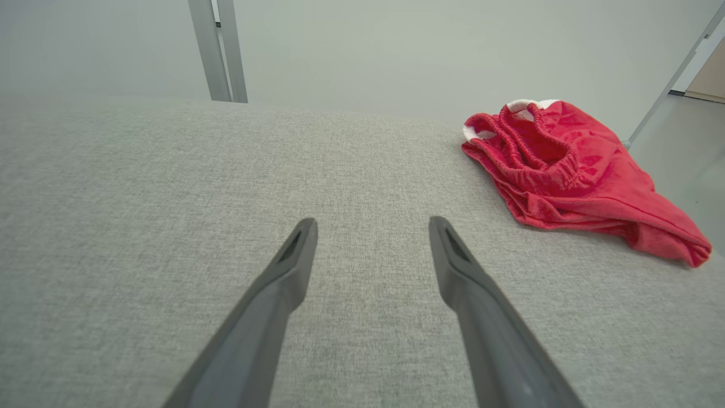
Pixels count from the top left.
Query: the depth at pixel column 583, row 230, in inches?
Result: Roughly 7.7 inches.
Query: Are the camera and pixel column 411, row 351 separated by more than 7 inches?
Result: No
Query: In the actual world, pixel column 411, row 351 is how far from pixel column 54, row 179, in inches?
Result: Looks like 9.4 inches.
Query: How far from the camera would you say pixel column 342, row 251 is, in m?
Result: The depth is 0.154 metres.
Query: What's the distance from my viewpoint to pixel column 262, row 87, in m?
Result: Around 0.587 metres.
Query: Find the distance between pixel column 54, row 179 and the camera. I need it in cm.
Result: Approximately 17.0 centimetres.
